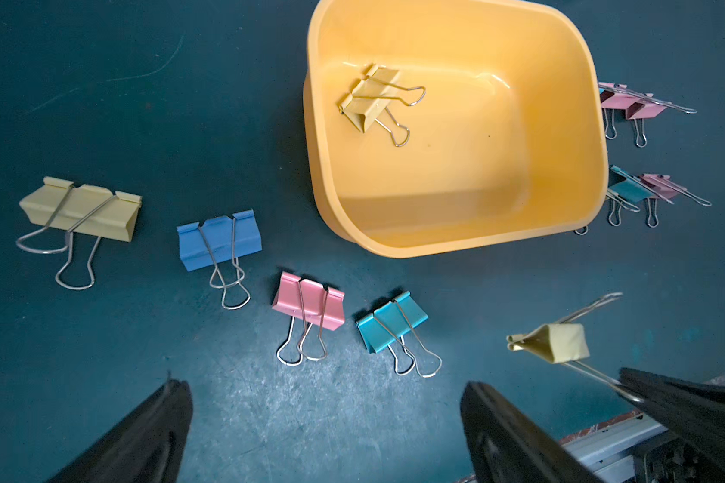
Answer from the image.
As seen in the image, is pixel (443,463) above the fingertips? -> no
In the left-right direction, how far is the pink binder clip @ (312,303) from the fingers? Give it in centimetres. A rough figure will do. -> left by 1 centimetre
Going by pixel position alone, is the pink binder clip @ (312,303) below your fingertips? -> no
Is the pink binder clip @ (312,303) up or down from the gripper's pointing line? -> down
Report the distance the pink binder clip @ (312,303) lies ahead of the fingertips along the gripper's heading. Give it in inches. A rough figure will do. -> approximately 4 inches
